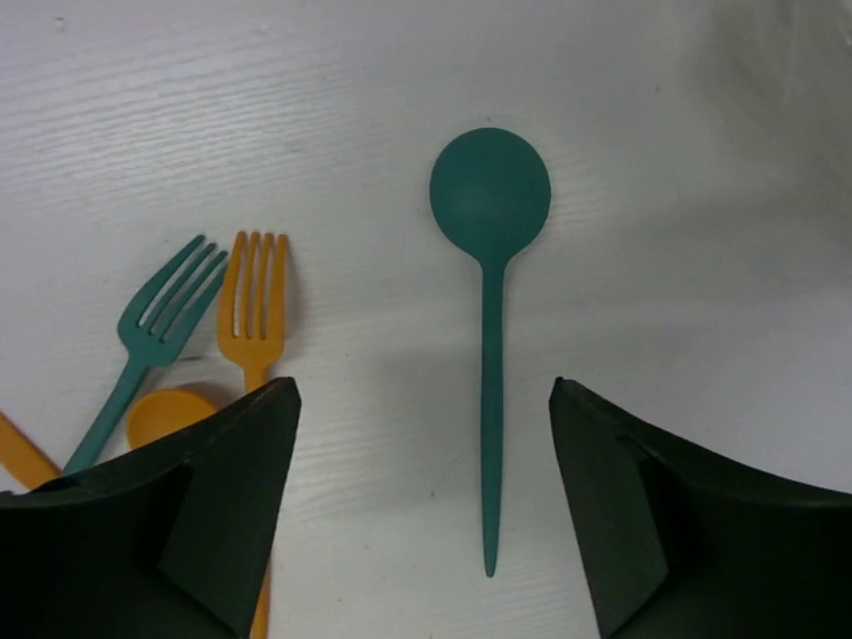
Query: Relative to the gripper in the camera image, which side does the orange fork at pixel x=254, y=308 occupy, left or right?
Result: left
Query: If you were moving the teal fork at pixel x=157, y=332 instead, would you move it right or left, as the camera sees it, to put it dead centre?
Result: right
